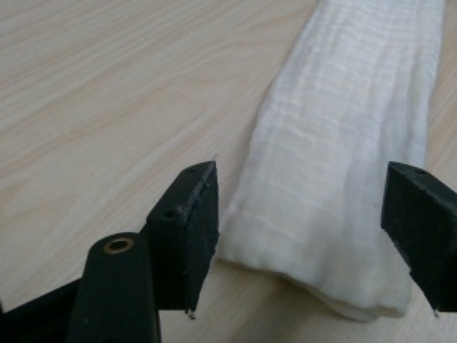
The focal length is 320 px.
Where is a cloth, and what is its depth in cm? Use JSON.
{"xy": [345, 136], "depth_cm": 15.0}
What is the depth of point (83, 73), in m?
0.172
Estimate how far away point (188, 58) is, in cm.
18.3
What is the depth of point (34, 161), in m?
0.144
